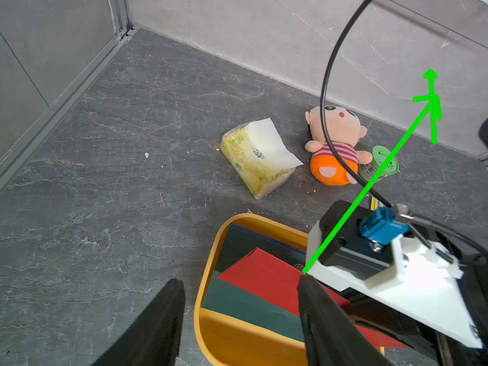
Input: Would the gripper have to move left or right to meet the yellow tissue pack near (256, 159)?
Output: right
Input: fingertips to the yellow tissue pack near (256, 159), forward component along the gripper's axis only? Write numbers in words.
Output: twenty-seven centimetres
